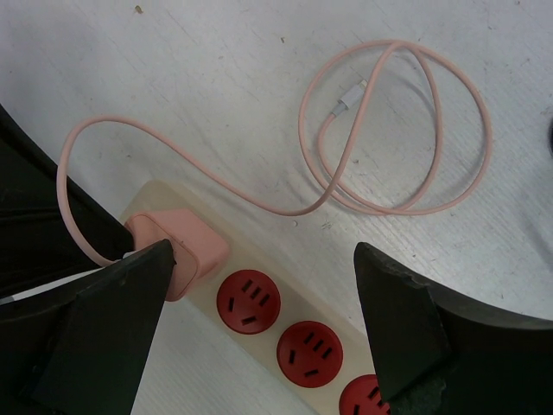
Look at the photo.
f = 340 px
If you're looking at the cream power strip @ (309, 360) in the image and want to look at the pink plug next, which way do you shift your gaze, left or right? left
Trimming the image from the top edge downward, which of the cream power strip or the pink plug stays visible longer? the cream power strip
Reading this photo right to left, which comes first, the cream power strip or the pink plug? the cream power strip
